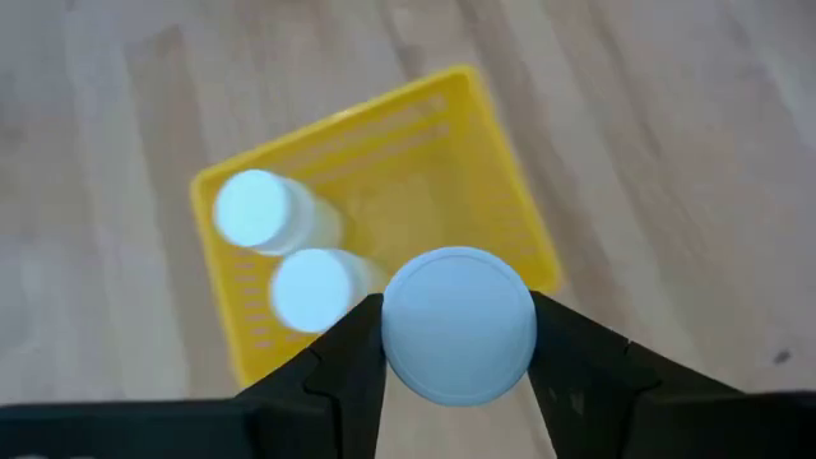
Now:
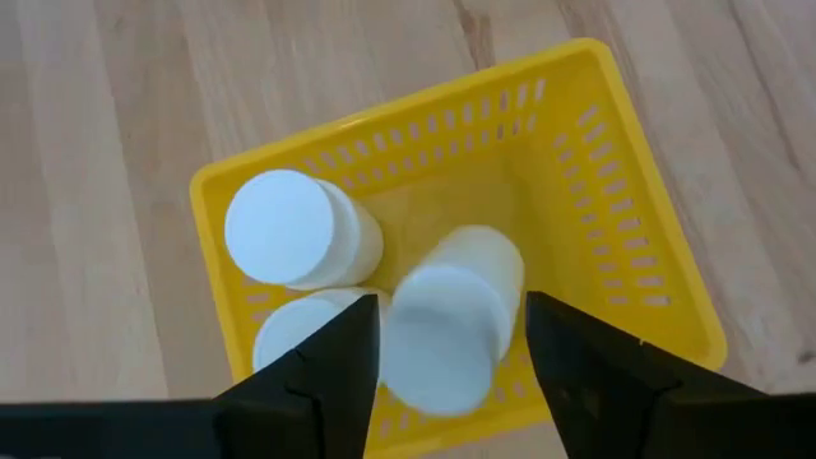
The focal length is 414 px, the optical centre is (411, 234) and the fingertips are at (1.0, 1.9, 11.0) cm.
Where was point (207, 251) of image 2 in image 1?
[204, 231]
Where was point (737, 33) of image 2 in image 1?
[607, 57]
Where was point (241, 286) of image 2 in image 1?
[231, 255]
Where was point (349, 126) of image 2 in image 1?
[299, 136]
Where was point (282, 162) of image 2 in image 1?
[253, 165]
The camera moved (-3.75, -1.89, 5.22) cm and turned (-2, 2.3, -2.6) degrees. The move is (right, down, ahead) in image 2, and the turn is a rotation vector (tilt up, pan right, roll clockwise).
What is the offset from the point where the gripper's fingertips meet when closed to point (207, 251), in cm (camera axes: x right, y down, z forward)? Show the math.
Match in image 1: (204, 231)
Lens distortion: small
Corrected for the turn = (204, 231) rotated by (2, -2.3, 2.6) degrees = (183, 206)
Shift in y = 206 - 251 = -45 px
Pixels from centre = 206 - 234 = -28 px
Depth = (focal length * move down - pixels from centre * move ahead) / shift = (414 * (-1.89) - (-28) * 5.22) / (-45) = (-782.46 - (-146.16)) / (-45) = -636.3 / (-45) = 14.1 cm
Right of the camera = (x - centre x) * depth / focal length = (207 - 411) * 14.1 / 414 = -6.9 cm
Down from the camera = (y - centre y) * depth / focal length = (251 - 234) * 14.1 / 414 = 0.6 cm
From the fingertips = (right, down, depth) - fingertips = (-6.9, 0.6, 14.1) - (1.0, 1.9, 11.0) = (-7.9, -1.3, 3.1) cm
Is that point where the fingertips would close? no
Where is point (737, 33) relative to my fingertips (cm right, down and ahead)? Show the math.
Match in image 1: (607, 57)
Lens distortion: small
Corrected for the turn = (607, 57) rotated by (2, -2.3, 2.6) degrees = (598, 52)
Shift in x = 598 - 737 = -139 px
Pixels from centre = 598 - 411 = 187 px
Depth = (focal length * move right - pixels from centre * move ahead) / shift = (414 * (-3.75) - 187 * 5.22) / (-139) = (-1552.5 - 976.14) / (-139) = -2528.64 / (-139) = 18.2 cm
Right of the camera ≈ 14.5 cm
Down from the camera ≈ -8.9 cm
From the fingertips = (right, down, depth) - fingertips = (14.5, -8.9, 18.2) - (1.0, 1.9, 11.0) = (13.5, -10.8, 7.2) cm
Is that point where the fingertips would close? no
